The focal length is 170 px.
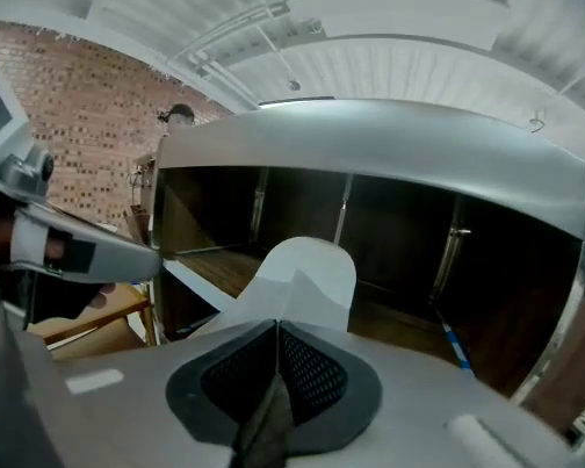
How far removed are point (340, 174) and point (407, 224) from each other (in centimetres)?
27.6

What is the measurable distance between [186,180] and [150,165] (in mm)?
126

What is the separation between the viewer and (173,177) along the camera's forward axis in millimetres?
398

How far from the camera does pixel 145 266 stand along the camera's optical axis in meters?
0.104

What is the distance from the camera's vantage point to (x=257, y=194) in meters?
0.743

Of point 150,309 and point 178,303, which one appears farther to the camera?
point 178,303

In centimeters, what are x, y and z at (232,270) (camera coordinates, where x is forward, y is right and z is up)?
(43.9, -15.7, -9.5)

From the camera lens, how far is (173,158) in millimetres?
306

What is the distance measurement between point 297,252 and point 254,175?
59.6 centimetres

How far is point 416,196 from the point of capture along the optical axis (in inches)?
19.02

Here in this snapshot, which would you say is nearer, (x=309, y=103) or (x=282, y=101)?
(x=309, y=103)

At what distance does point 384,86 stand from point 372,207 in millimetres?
2755

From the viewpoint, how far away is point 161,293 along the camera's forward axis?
0.430 metres

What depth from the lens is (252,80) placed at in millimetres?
2282

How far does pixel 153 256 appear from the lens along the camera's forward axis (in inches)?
4.29

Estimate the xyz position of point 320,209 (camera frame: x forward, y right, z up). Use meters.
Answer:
(0.624, 0.103, 0.088)

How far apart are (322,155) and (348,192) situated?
0.441 m

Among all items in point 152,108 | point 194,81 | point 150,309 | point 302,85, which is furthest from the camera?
point 302,85

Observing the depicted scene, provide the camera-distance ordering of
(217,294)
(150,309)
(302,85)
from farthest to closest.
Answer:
1. (302,85)
2. (150,309)
3. (217,294)

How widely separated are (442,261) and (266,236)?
2.141 ft

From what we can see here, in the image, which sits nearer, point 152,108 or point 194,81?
point 152,108

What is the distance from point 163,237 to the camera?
40.7 centimetres

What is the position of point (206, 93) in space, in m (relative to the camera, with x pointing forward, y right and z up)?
(2.048, -1.275, 2.149)
